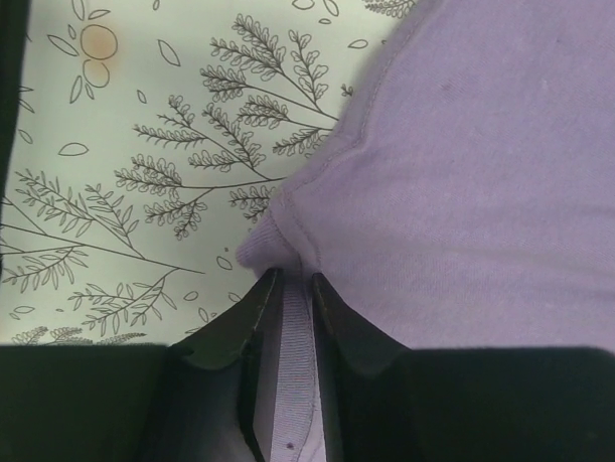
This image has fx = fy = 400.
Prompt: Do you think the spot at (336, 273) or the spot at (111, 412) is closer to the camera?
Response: The spot at (111, 412)

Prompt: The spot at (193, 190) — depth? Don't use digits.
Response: Fourteen centimetres

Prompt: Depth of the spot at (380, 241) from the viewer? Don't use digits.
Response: Fifteen centimetres

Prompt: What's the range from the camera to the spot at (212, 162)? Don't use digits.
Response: Fourteen centimetres

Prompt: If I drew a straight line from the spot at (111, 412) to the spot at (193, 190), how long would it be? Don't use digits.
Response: Twelve centimetres

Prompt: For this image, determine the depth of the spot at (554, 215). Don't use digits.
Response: Fourteen centimetres

